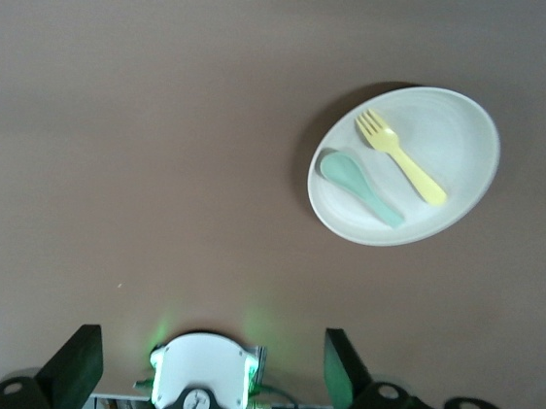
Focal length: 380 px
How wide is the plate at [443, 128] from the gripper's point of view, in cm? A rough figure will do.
20 centimetres.
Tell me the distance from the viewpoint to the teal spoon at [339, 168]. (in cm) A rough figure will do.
42 centimetres.
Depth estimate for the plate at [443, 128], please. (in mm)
398 millimetres.
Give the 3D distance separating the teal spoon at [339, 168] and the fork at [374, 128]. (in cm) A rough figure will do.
6 centimetres.
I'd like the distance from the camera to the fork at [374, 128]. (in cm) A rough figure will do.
40 centimetres.
